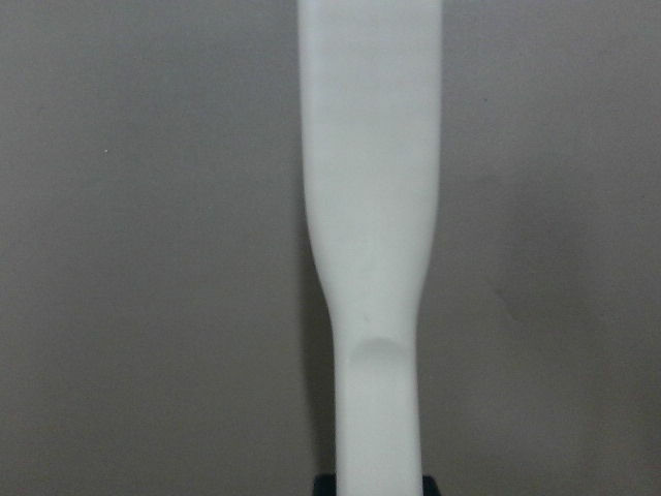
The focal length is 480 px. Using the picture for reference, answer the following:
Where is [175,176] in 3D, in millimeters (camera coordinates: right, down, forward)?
(-84, -37, 254)

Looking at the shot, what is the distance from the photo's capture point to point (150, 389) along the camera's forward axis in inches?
10.04

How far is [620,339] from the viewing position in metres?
0.24

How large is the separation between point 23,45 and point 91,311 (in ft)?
0.49

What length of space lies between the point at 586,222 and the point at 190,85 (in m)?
0.22

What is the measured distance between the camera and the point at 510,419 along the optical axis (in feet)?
0.80

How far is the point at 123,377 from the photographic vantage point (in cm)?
25.6

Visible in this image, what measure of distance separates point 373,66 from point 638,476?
24.5 centimetres

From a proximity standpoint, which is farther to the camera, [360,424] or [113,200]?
[113,200]

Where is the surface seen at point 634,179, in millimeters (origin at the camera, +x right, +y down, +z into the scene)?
(153, -34, 241)

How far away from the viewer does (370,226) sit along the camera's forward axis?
0.420ft

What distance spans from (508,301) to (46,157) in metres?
0.26

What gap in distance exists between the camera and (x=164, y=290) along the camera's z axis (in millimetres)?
255

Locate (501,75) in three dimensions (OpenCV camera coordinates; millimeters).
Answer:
(87, -87, 245)

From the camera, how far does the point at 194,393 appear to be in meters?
0.25

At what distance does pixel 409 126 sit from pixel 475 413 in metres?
0.17

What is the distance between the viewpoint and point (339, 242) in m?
0.13

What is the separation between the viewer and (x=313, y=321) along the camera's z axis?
9.84 inches

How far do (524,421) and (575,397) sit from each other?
29mm

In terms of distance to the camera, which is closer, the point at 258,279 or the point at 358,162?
the point at 358,162

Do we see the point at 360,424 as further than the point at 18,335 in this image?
No
